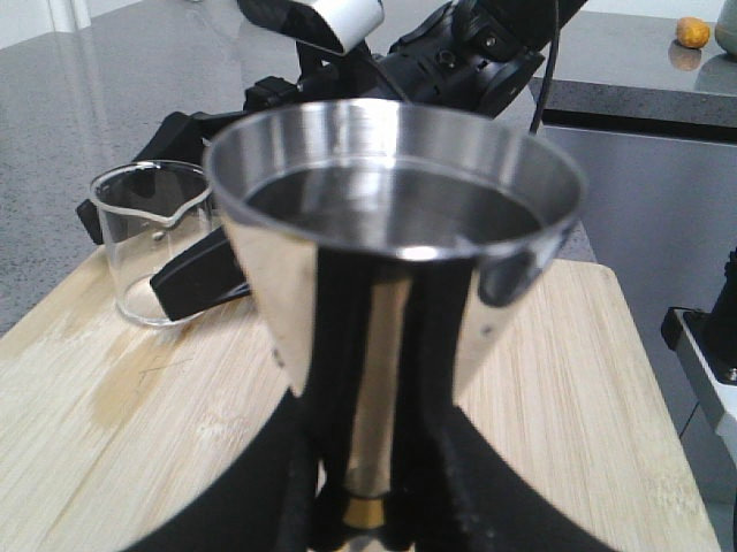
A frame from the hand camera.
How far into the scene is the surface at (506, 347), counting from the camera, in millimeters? Around 260 mm.
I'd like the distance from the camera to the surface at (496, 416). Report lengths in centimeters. Its depth is about 22.5 cm.
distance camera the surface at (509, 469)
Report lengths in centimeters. Looks like 7.5 cm.
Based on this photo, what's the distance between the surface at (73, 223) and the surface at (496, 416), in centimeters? That's roughly 28.5 cm.
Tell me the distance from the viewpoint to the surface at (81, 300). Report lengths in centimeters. Looks like 26.7 cm.
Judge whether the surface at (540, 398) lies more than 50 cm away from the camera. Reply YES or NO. NO
